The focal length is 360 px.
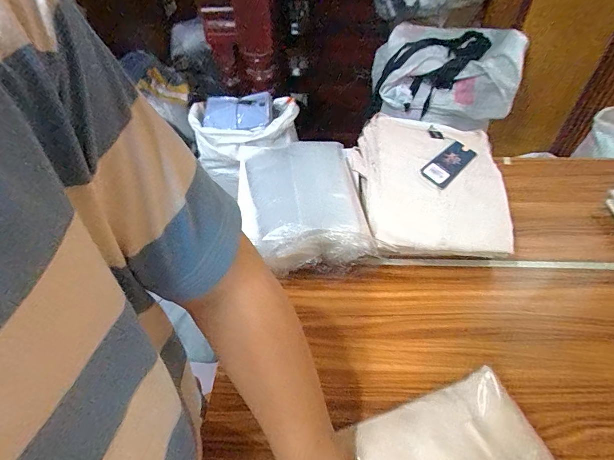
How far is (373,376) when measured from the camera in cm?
47.4

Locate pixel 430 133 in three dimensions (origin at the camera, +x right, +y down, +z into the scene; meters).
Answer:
(0.218, -0.171, 0.630)

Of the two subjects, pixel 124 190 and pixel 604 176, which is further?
pixel 604 176

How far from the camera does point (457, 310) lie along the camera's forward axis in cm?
53.4

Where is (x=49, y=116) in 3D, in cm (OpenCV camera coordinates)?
(-13.1, -5.8, 18.2)

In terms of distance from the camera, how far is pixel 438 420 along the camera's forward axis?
413 mm

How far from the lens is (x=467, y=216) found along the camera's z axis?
1.797 ft

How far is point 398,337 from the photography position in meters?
0.509

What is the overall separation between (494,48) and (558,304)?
107.0 centimetres

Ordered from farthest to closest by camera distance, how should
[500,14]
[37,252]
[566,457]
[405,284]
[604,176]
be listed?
[500,14]
[604,176]
[405,284]
[566,457]
[37,252]

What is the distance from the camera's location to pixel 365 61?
163.4cm

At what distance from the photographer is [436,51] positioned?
133.6 centimetres

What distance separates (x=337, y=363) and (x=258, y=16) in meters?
1.176

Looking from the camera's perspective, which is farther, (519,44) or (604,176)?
(519,44)

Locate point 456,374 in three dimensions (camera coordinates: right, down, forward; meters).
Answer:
(0.197, 0.190, 0.470)

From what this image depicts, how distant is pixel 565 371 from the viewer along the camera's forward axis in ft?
1.535

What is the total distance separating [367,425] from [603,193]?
62.8 cm

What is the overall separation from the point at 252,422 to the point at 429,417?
0.696 ft

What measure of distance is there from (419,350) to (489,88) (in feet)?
3.823

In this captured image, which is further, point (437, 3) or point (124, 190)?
point (437, 3)

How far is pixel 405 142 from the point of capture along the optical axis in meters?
0.631

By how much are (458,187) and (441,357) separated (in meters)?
0.260

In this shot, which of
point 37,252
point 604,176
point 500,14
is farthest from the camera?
point 500,14
